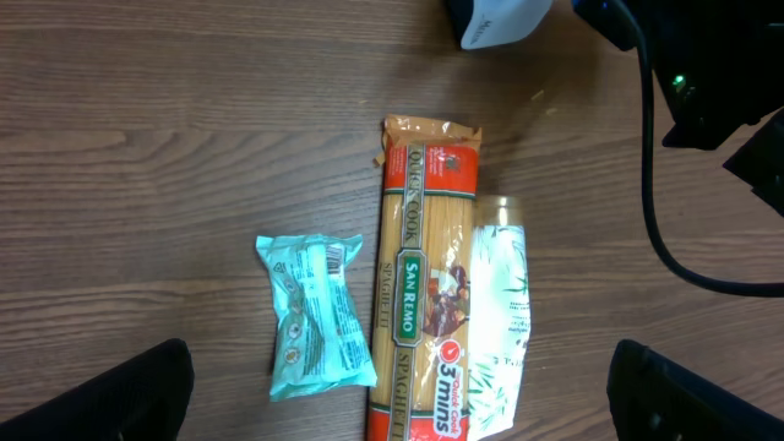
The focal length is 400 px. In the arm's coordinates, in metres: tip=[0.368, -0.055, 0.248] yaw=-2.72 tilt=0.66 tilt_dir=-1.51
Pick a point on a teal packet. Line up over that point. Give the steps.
Teal packet: pixel (322, 354)
Spot straight below the gripper: (314, 308)
Offset right in the picture: about 0.007 m
Offset up in the picture: about -0.035 m
Picture right, in the arm's axes = (cos(yaw), sin(yaw)) = (cos(-2.72), sin(-2.72)) = (-0.912, -0.409)
Picture up, in the arm's axes = (-sin(yaw), cos(yaw)) = (0.409, -0.912)
Move = offset right * picture right + offset up * picture up = 0.007 * (-0.912, -0.409) + (-0.035) * (0.409, -0.912) = (-0.021, 0.029) m
Goal = tip + move = (0.368, -0.055) + (-0.021, 0.029) = (0.347, -0.026) m
Distance to move = sqrt((-0.021)^2 + 0.029^2) = 0.036 m
Lined up already (within 0.02 m)? 0.036 >= 0.02, so no
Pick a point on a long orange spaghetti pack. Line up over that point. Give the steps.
Long orange spaghetti pack: pixel (418, 412)
Spot straight below the gripper: (314, 308)
Offset right in the picture: about 0.082 m
Offset up in the picture: about -0.079 m
Picture right, in the arm's axes = (cos(yaw), sin(yaw)) = (cos(-2.72), sin(-2.72)) = (-0.912, -0.409)
Picture up, in the arm's axes = (-sin(yaw), cos(yaw)) = (0.409, -0.912)
Move = offset right * picture right + offset up * picture up = 0.082 * (-0.912, -0.409) + (-0.079) * (0.409, -0.912) = (-0.107, 0.039) m
Goal = tip + move = (0.368, -0.055) + (-0.107, 0.039) = (0.261, -0.016) m
Distance to move = sqrt((-0.107)^2 + 0.039^2) = 0.114 m
Lined up already (within 0.02 m)? 0.114 >= 0.02, so no
